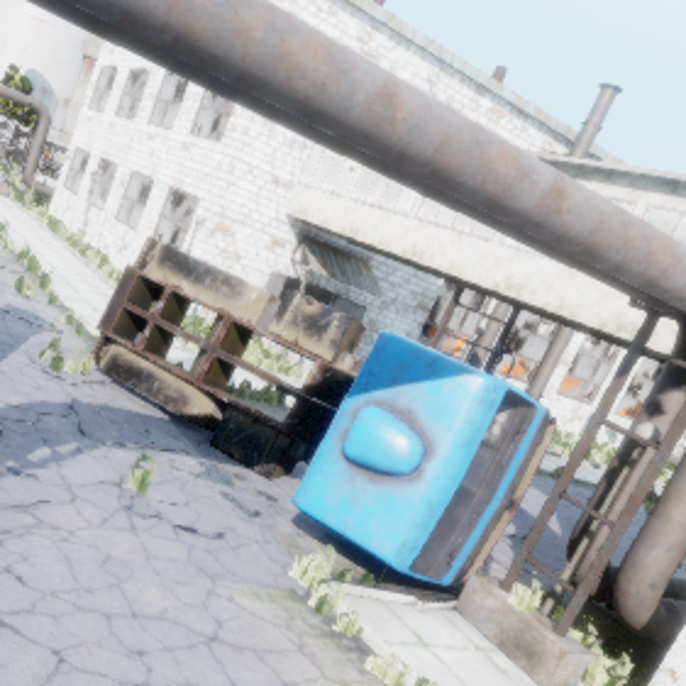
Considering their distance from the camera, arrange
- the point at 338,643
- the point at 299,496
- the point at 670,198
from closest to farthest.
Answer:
the point at 338,643 < the point at 299,496 < the point at 670,198

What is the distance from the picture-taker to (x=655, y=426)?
1084cm

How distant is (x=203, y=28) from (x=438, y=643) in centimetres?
781

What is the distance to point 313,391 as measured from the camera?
13.3 meters

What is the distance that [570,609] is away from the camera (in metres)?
10.3

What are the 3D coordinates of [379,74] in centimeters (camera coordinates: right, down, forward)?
(21, -195, 615)

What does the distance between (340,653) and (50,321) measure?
40.7ft

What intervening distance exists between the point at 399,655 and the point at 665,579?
430cm

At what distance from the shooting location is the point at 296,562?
9917mm

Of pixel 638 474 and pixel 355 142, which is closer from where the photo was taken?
pixel 355 142

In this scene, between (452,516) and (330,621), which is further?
(452,516)

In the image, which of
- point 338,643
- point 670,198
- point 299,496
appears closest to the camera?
point 338,643

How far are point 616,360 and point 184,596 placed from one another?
112 feet

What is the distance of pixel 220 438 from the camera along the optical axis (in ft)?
45.3

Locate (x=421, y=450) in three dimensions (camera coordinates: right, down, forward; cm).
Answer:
(94, 142, 1024)

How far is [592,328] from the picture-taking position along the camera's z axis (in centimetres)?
1757

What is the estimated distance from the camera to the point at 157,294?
15.7 meters

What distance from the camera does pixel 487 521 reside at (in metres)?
11.3

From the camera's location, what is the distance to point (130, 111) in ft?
135

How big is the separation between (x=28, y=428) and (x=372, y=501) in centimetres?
504

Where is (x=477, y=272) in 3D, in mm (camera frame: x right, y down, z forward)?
(3022, -1572, 19648)

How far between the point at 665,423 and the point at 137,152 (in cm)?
2591

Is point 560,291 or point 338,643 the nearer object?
point 338,643
